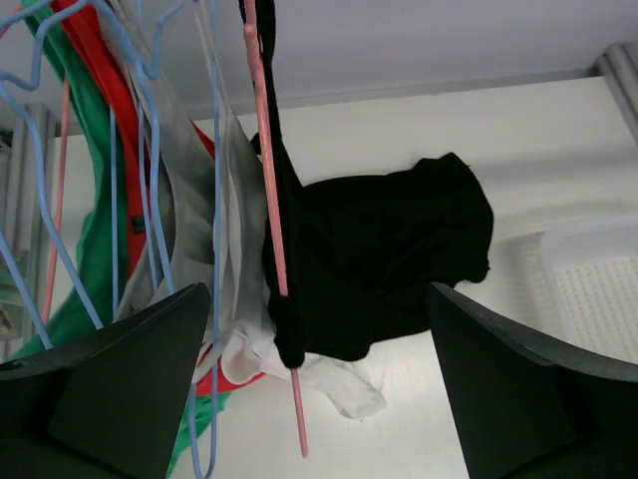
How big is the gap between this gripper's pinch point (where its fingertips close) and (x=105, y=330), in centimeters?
7.5

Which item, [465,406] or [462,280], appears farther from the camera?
[462,280]

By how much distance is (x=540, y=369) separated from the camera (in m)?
0.07

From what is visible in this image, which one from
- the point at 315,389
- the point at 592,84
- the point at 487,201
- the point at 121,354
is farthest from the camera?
the point at 592,84

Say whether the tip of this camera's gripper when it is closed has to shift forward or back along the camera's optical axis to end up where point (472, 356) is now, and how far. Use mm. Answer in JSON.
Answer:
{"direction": "back", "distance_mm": 44}

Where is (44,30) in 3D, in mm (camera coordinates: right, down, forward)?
(-182, -141, 254)

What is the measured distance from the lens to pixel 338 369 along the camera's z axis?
0.50m

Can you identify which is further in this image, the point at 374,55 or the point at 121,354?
the point at 374,55

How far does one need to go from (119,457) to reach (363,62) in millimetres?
657

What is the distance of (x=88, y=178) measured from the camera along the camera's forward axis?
61.6 cm

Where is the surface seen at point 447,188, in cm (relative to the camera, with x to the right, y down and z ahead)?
(19.9, -9.1, 61.6)

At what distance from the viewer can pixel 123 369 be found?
0.279 feet

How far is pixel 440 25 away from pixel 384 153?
20.5 cm

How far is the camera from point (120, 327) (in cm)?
9.9

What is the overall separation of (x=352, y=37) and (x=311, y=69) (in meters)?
0.08

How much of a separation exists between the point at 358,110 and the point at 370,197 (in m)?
0.17

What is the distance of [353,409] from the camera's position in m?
0.53

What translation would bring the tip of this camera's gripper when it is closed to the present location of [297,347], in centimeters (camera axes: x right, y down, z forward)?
(-1.2, 4.4, 8.5)

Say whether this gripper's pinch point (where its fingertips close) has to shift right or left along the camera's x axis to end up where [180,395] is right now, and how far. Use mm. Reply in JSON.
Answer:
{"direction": "left", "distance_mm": 41}

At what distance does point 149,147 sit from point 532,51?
2.204 ft

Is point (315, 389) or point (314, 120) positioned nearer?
point (315, 389)

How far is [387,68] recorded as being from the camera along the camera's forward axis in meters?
0.66

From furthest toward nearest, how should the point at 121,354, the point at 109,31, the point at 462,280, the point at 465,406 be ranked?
the point at 462,280 > the point at 109,31 > the point at 465,406 > the point at 121,354

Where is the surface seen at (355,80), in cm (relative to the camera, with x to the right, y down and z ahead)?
(5.9, -28.4, 67.1)

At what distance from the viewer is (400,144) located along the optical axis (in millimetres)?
660

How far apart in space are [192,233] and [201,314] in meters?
0.23

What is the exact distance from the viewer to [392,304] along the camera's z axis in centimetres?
56.0
